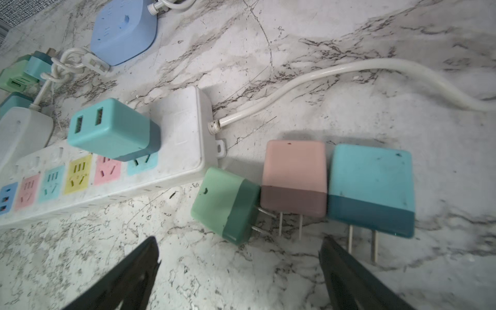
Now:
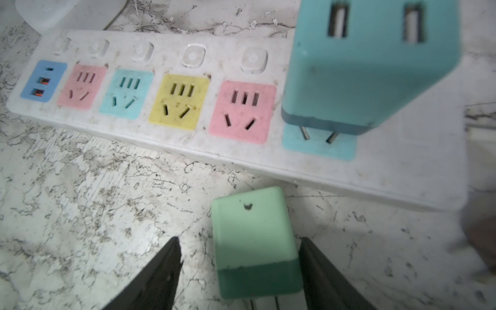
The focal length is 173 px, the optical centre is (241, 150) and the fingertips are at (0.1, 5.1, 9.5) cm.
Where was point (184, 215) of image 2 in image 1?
[109, 240]
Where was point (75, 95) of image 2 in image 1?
[24, 199]
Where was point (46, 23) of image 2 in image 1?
[2, 162]
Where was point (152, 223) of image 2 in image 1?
[92, 257]
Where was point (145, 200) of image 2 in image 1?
[86, 245]
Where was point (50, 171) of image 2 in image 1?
[25, 263]
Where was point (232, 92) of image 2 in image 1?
[102, 156]
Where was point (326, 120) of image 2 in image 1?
[128, 154]
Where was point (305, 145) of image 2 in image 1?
[136, 168]
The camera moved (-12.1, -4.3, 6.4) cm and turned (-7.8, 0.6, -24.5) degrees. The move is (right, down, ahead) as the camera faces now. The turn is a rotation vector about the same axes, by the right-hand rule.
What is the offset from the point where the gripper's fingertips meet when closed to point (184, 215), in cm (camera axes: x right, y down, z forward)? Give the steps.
In image 1: (109, 240)
Lens distortion: small
Without the rotation = (109, 240) rotated by (7.8, -0.6, 24.5) degrees = (91, 153)
Parallax in x = 91 − 184 = -93 px
Pixels from centre = 91 − 241 = -150 px
Depth = (focal length × move right − pixels from centre × move ahead) / parallax = (173 × (-12.1) − (-150) × 6.4) / (-93) = (-2093.3 − (-960)) / (-93) = -1133.3 / (-93) = 12.2 cm
Right of the camera ≈ -4.1 cm
Down from the camera ≈ 4.3 cm
From the fingertips = (right, down, depth) − fingertips = (-4.1, 4.3, 12.2) − (0.1, 5.1, 9.5) = (-4.2, -0.8, 2.7) cm
Is that point where the fingertips would close? no
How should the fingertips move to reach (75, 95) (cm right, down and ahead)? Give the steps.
In image 1: (24, 199)
Lens distortion: small
Without the rotation = (24, 199) rotated by (7.8, -0.6, 24.5) degrees = (22, 80)
Parallax in x = 22 − 75 = -53 px
Pixels from centre = 22 − 241 = -219 px
Depth = (focal length × move right − pixels from centre × move ahead) / parallax = (173 × (-12.1) − (-219) × 6.4) / (-53) = (-2093.3 − (-1401.6)) / (-53) = -691.7 / (-53) = 13.1 cm
Right of the camera ≈ -12.6 cm
Down from the camera ≈ -3.8 cm
From the fingertips = (right, down, depth) − fingertips = (-12.6, -3.8, 13.1) − (0.1, 5.1, 9.5) = (-12.7, -8.9, 3.6) cm
Is that point where the fingertips would close? no
